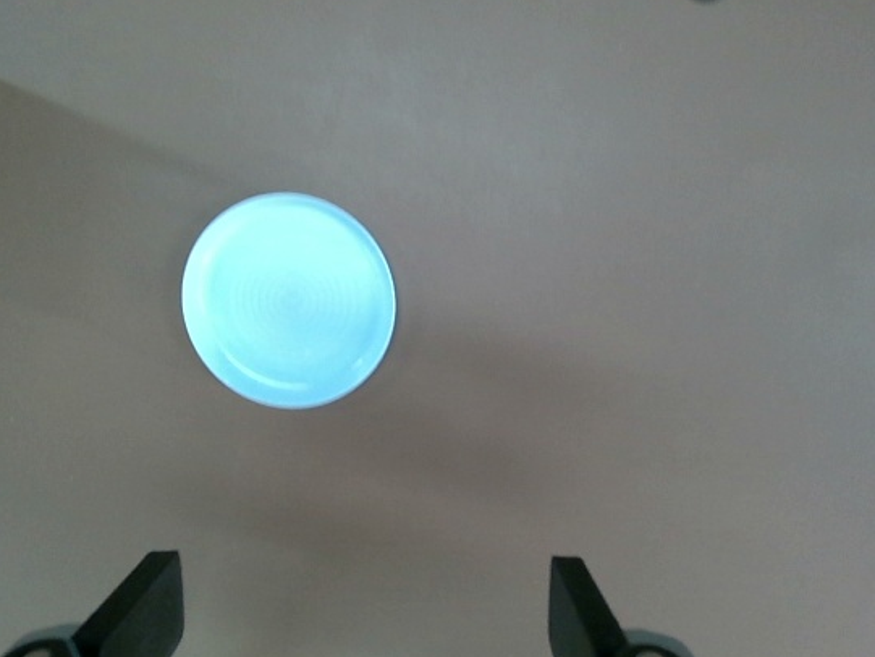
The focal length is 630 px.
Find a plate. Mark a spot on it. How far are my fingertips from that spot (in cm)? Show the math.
Where the fingertips would meet: at (372, 571), depth ≈ 16.4 cm
Plate: at (288, 301), depth ≈ 55.6 cm
Forward = object depth − fingertip depth = 55.6 − 16.4 = 39.2 cm
Right of the fingertips ≈ -10.0 cm
Down from the fingertips ≈ -9.7 cm
Straight-line distance = √(forward² + right² + down²) = √(39.2² + (-10.0)² + (-9.7)²) = 41.6 cm
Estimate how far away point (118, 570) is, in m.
0.621
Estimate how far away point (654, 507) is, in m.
0.589
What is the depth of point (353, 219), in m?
0.540
